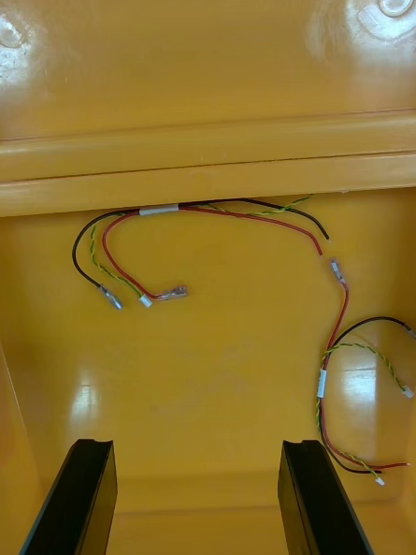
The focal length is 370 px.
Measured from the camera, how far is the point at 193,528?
0.307m

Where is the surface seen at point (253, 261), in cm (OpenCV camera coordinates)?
(3.0, -1.0, 24.3)

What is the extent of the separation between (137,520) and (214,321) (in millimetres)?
196

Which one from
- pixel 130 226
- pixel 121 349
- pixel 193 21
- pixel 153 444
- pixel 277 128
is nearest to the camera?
pixel 277 128

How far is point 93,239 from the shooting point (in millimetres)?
235

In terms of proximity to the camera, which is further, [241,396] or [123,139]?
[241,396]

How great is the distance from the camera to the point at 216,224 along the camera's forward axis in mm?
234

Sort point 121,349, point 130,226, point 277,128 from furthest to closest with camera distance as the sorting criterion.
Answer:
point 121,349 → point 130,226 → point 277,128

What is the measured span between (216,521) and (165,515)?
1.72 inches

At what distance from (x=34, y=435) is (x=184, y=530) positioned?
0.146 m

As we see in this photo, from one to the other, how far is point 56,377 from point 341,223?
227mm

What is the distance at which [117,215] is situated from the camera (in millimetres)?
229

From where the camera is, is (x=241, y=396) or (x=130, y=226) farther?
(x=241, y=396)

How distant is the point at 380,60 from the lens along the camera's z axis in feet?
0.671

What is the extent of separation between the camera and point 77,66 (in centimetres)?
20.0

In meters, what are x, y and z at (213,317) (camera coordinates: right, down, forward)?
(0.004, 0.028, 0.256)

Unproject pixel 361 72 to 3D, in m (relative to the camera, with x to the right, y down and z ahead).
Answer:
(0.086, -0.115, 0.206)

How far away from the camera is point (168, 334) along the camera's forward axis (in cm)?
25.9

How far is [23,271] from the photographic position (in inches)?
9.48

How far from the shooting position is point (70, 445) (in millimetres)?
288

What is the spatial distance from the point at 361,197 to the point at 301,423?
0.175 meters

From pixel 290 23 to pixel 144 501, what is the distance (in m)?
0.361

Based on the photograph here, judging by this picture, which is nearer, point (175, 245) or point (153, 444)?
point (175, 245)
